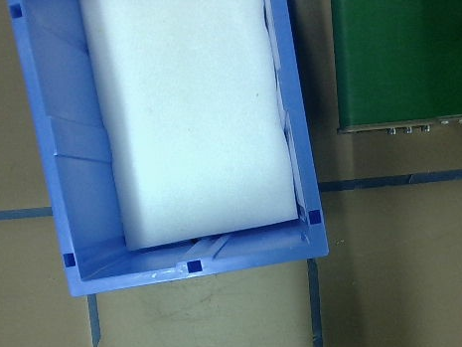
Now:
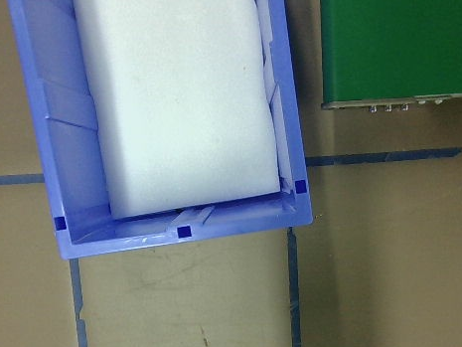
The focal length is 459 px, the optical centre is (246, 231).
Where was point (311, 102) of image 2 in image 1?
[328, 126]
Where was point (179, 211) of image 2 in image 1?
[194, 241]
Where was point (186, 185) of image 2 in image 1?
[200, 215]
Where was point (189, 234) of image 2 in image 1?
[199, 268]
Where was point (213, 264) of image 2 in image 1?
[231, 295]
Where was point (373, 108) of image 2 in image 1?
[392, 131]
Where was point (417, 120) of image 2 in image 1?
[442, 140]
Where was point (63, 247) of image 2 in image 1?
[72, 284]
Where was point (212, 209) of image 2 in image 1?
[227, 238]
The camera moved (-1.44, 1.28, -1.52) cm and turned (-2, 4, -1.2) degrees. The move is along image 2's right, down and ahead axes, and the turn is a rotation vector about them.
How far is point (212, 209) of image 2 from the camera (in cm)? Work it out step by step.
Same point in image 1: (227, 238)
Lens distortion: small
Corrected for the turn = (227, 238) rotated by (2, -4, 1.2) degrees = (195, 221)
Shift in x = 195 - 212 = -17 px
Pixels from centre = 195 - 246 = -51 px
Depth = (focal length × move right - pixels from centre × move ahead) / shift = (459 × (-1.44) - (-51) × (-1.52)) / (-17) = (-660.96 - 77.52) / (-17) = -738.48 / (-17) = 43.4 cm
